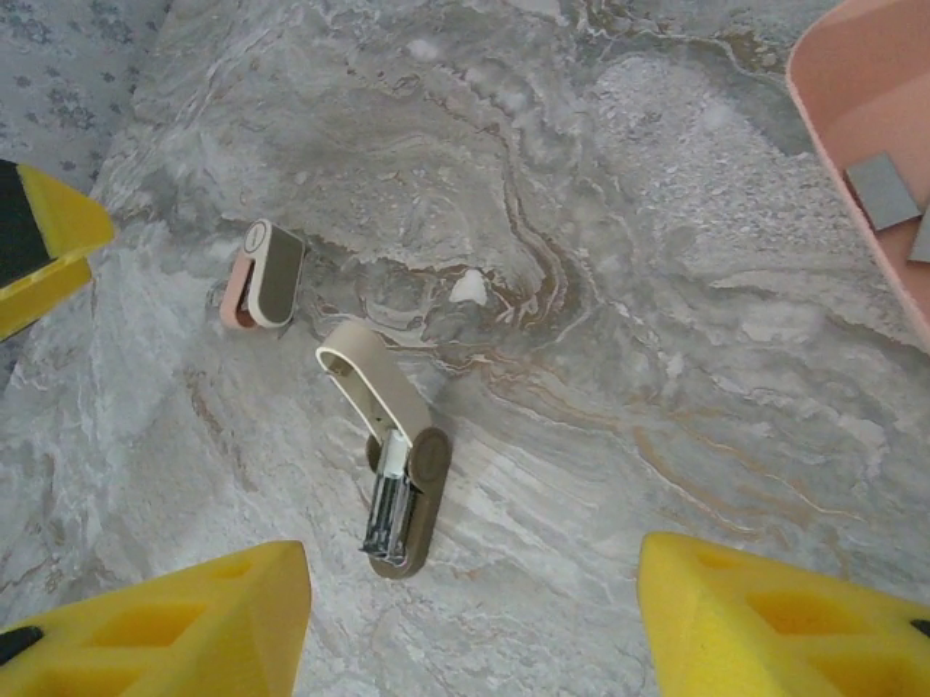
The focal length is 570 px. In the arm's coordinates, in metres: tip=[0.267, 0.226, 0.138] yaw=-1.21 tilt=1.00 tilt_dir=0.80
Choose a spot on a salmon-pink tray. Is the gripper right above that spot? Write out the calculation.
Salmon-pink tray: pixel (858, 102)
Going straight down, the gripper lands at: (674, 581)
Offset right in the image ≈ 0.090 m
Offset up in the image ≈ 0.152 m
Image right, in the arm's axes = (cos(yaw), sin(yaw)) = (cos(-1.21), sin(-1.21)) = (0.353, -0.936)
Image up, in the arm's axes = (-sin(yaw), cos(yaw)) = (0.936, 0.353)
Move = offset right × image right + offset up × image up = 0.090 × (0.353, -0.936) + 0.152 × (0.936, 0.353) = (0.174, -0.031) m
New position = tip + move = (0.267, 0.226) + (0.174, -0.031) = (0.441, 0.195) m
Length of the move = √(0.174² + (-0.031)²) = 0.177 m
Lined up (within 0.02 m)? 0.177 ≥ 0.02, so no
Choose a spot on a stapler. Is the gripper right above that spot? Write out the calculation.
Stapler: pixel (395, 468)
Going straight down, the gripper lands at: (674, 581)
Offset right in the image ≈ -0.101 m
Offset up in the image ≈ 0.047 m
Image right, in the arm's axes = (cos(yaw), sin(yaw)) = (cos(-1.21), sin(-1.21)) = (0.353, -0.936)
Image up, in the arm's axes = (-sin(yaw), cos(yaw)) = (0.936, 0.353)
Move = offset right × image right + offset up × image up = -0.101 × (0.353, -0.936) + 0.047 × (0.936, 0.353) = (0.008, 0.111) m
New position = tip + move = (0.267, 0.226) + (0.008, 0.111) = (0.275, 0.337) m
Length of the move = √(0.008² + 0.111²) = 0.111 m
Lined up (within 0.02 m)? 0.111 ≥ 0.02, so no
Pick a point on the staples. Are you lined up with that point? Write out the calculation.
Staples: pixel (882, 189)
Going straight down, the gripper lands at: (674, 581)
Offset right in the image ≈ 0.087 m
Offset up in the image ≈ 0.115 m
Image right, in the arm's axes = (cos(yaw), sin(yaw)) = (cos(-1.21), sin(-1.21)) = (0.353, -0.936)
Image up, in the arm's axes = (-sin(yaw), cos(yaw)) = (0.936, 0.353)
Move = offset right × image right + offset up × image up = 0.087 × (0.353, -0.936) + 0.115 × (0.936, 0.353) = (0.138, -0.041) m
New position = tip + move = (0.267, 0.226) + (0.138, -0.041) = (0.405, 0.185) m
Length of the move = √(0.138² + (-0.041)²) = 0.144 m
Lined up (within 0.02 m)? 0.144 ≥ 0.02, so no
